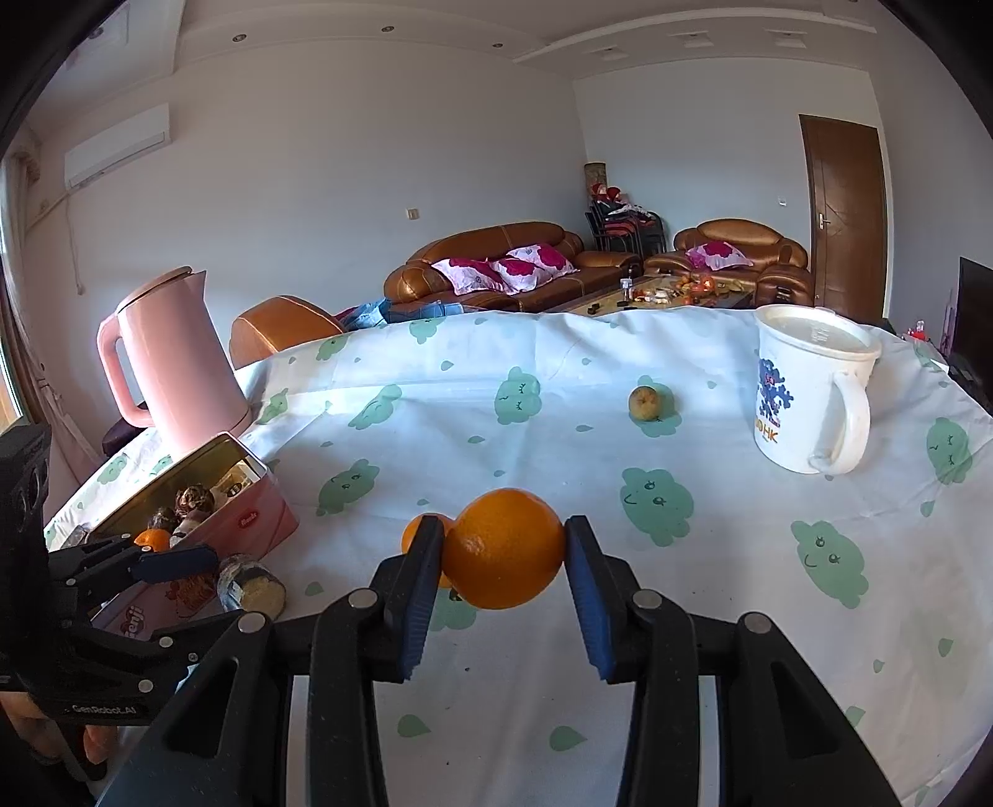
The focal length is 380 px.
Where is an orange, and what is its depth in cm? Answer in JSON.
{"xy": [504, 544], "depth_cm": 10.5}
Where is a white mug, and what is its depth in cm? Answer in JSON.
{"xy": [818, 357], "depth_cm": 16.0}
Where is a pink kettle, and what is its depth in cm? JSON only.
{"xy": [187, 382], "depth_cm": 33.3}
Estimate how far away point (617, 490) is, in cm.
22.7
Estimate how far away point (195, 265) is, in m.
1.640
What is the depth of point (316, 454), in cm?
32.4
